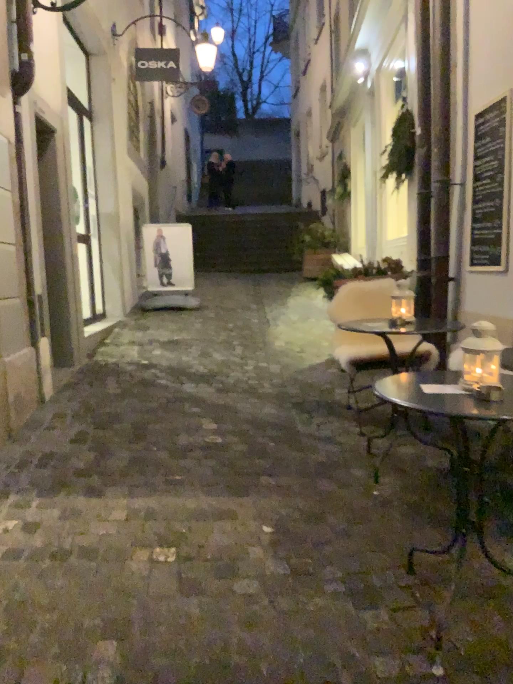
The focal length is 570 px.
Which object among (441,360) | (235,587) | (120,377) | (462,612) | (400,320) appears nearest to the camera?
(462,612)

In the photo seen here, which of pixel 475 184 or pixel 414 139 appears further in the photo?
pixel 414 139

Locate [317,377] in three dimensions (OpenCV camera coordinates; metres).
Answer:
(0.50, 0.33, 4.52)

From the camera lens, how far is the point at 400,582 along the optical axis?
6.57 ft

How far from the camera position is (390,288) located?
354 centimetres

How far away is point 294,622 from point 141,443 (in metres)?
1.59

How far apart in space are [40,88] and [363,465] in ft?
11.5

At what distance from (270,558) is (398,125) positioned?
3.80 metres

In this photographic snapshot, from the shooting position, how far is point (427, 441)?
10.3ft

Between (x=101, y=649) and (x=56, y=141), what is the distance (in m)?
3.93

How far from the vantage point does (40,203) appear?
4.44m

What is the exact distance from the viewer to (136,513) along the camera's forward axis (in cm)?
247

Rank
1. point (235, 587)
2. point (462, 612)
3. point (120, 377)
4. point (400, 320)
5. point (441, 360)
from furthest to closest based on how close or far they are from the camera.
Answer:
1. point (120, 377)
2. point (400, 320)
3. point (441, 360)
4. point (235, 587)
5. point (462, 612)

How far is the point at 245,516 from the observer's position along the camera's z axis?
8.13 ft

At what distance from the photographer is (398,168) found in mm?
4824

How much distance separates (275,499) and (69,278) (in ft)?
9.65

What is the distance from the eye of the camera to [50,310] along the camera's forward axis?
15.1ft

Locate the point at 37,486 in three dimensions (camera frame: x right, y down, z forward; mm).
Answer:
(-1022, 712, 2682)

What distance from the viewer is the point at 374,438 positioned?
3246mm

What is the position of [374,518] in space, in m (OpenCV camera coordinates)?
(0.51, 0.78, 2.44)

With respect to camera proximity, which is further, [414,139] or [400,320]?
[414,139]

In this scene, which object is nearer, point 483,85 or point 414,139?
point 483,85

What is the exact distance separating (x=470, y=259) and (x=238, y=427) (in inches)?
71.0
